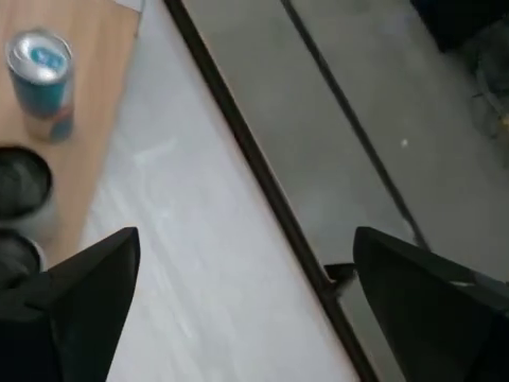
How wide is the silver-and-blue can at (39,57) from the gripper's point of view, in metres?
Around 0.053 m
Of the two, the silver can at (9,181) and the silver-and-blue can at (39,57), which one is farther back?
The silver-and-blue can
